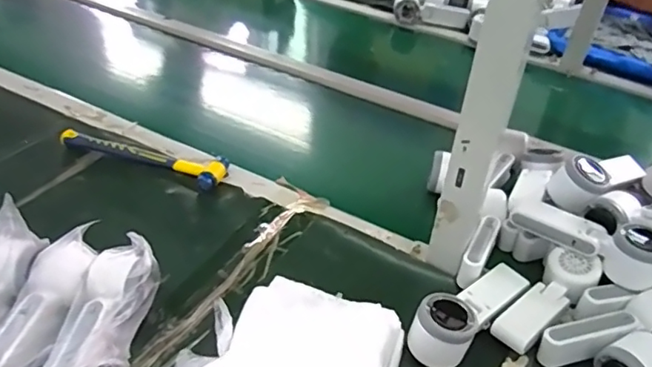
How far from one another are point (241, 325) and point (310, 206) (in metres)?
0.242

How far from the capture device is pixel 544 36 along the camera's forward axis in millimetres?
1138

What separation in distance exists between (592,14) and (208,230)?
851 millimetres

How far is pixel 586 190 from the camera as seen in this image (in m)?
0.646

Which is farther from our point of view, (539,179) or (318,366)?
(539,179)

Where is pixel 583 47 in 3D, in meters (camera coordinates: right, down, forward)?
(0.515, -0.271, 1.096)

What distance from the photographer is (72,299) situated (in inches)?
21.17

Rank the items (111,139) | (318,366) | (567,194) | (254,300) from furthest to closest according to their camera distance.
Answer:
1. (111,139)
2. (567,194)
3. (254,300)
4. (318,366)

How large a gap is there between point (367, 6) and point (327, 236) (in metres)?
0.831

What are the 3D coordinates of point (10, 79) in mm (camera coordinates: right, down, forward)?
(-532, -174, 956)

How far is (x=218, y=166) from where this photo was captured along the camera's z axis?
75.4cm

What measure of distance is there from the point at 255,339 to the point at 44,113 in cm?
58.6

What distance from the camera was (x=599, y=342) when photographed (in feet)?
1.760

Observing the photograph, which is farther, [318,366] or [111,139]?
[111,139]

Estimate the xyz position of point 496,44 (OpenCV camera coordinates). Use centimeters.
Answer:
(14.7, -12.0, 47.5)

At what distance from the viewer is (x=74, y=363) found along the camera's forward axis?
0.474 metres

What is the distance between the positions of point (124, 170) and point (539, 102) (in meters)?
0.839

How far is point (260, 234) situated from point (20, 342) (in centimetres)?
27.8

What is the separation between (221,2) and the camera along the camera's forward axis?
1.555 meters

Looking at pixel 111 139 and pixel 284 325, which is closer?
pixel 284 325

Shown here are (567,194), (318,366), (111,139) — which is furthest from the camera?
(111,139)

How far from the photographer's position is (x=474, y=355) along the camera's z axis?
0.554 metres

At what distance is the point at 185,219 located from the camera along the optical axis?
69.4cm
